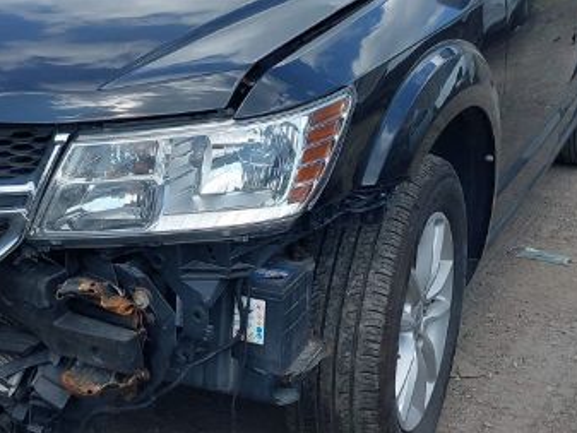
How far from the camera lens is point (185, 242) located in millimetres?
2374

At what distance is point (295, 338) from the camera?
254 cm

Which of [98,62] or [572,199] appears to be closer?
[98,62]

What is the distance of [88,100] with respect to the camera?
7.74 feet

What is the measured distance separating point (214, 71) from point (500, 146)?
4.99 feet

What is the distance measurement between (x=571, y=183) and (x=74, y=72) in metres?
4.01

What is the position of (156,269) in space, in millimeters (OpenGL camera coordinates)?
(-271, -109, -2453)

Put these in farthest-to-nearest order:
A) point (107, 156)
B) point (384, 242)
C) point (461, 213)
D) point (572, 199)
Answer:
point (572, 199) → point (461, 213) → point (384, 242) → point (107, 156)

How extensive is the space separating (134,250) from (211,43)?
1.54ft

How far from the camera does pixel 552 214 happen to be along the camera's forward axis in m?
5.55

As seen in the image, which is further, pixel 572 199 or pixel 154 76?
pixel 572 199

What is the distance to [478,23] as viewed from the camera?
11.1 feet

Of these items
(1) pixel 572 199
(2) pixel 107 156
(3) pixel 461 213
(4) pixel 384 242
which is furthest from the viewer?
(1) pixel 572 199

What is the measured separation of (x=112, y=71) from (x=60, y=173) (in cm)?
24

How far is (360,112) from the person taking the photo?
8.61 feet

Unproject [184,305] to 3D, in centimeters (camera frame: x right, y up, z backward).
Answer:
(-22, -18, -246)

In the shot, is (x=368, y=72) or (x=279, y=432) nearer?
(x=368, y=72)

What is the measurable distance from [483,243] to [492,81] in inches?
21.9

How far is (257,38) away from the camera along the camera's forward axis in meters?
2.54

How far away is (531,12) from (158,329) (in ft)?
6.61

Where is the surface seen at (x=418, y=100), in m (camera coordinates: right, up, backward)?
(0.30, 0.27, -2.85)

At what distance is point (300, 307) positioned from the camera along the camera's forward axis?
2.54 meters

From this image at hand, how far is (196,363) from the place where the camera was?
2.53 meters
